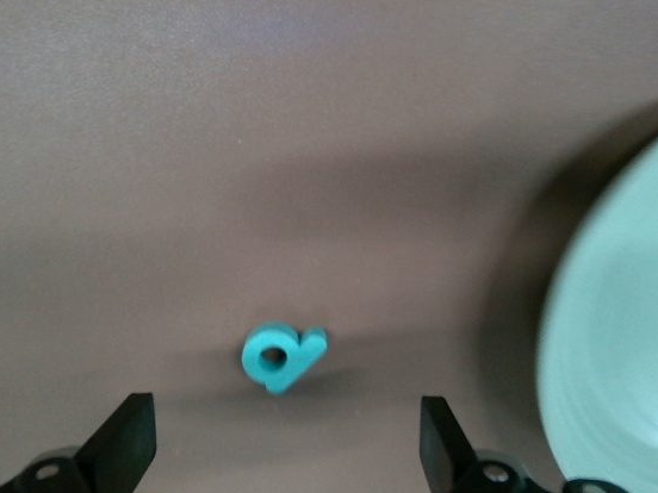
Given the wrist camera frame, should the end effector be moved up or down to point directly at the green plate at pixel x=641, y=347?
up
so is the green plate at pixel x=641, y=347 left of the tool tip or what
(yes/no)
no
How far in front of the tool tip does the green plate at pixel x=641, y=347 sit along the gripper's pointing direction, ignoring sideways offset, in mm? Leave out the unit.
17
